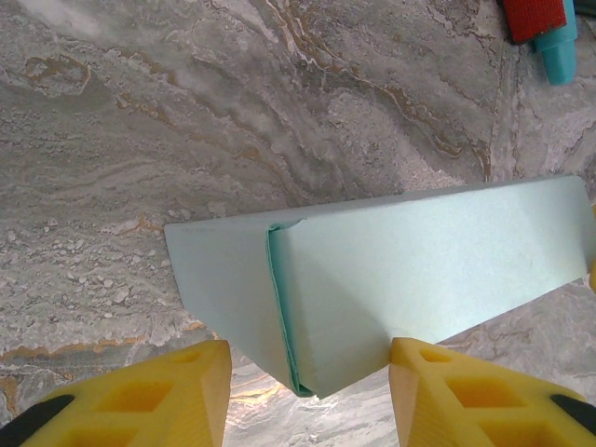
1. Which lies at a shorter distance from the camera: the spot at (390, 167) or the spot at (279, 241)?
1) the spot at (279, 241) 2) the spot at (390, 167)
1
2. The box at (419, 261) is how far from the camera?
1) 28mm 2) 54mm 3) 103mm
3
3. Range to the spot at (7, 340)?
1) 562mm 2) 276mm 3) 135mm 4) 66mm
3
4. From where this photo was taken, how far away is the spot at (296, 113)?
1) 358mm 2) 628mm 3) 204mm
3
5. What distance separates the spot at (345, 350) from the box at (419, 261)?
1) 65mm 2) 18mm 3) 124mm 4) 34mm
4
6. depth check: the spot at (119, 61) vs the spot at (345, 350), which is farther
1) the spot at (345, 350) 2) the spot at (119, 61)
2
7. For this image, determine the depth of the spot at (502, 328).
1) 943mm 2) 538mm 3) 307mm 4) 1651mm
3
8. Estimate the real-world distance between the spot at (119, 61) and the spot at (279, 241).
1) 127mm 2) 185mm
1
